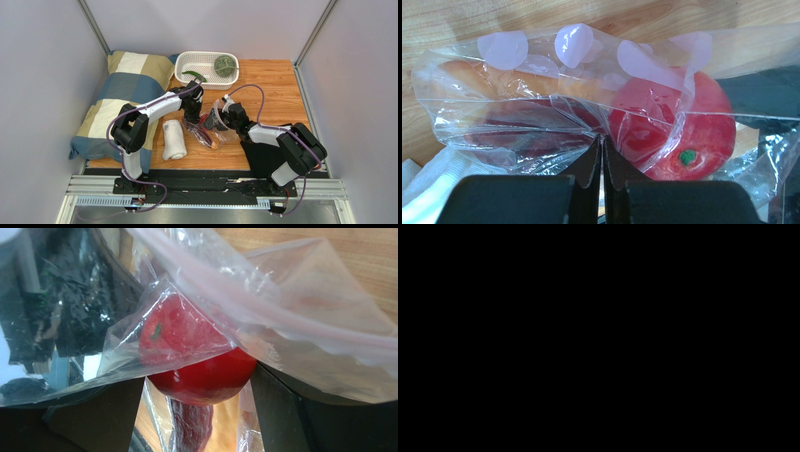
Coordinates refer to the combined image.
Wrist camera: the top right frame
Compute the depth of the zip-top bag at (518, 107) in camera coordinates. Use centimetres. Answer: 14.7 centimetres
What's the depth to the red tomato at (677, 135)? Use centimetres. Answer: 11.4 centimetres
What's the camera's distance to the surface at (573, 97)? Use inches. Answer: 5.7 inches
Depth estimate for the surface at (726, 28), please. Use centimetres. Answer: 18.5 centimetres
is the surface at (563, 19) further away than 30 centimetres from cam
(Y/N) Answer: N
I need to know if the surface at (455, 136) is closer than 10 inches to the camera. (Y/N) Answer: Y
